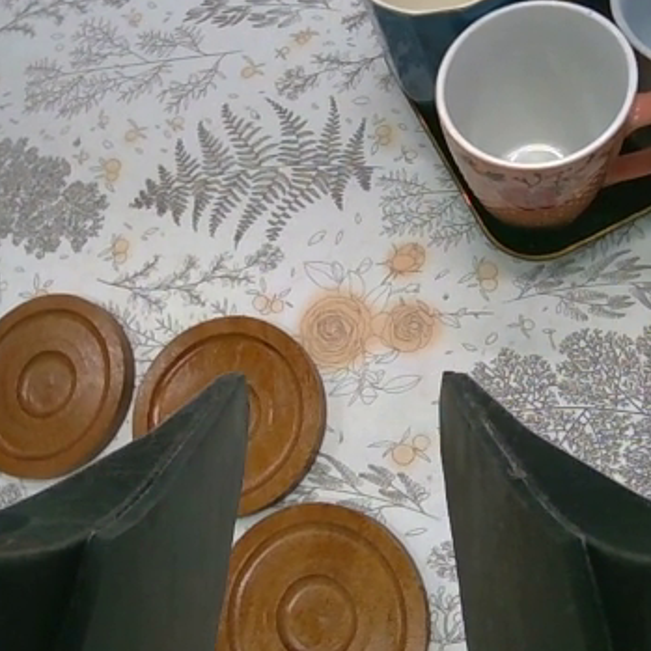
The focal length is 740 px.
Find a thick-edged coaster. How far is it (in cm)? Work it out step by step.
Pixel: (47, 388)
Edge pixels: (1, 471), (95, 306)
Size in the image = sqrt((95 - 1)^2 + (471 - 306)^2) = 190 px
Physical size ≈ 10.8 cm
Depth = focal length * physical size / size in the image = 740 * 10.8 / 190 = 42.1 cm
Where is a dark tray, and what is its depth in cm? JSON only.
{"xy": [620, 202], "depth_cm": 36.0}
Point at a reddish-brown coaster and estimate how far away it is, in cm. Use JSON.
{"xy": [321, 644], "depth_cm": 34.9}
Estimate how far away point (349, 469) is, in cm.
37.8
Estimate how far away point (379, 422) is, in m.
0.382
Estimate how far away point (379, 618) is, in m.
0.344
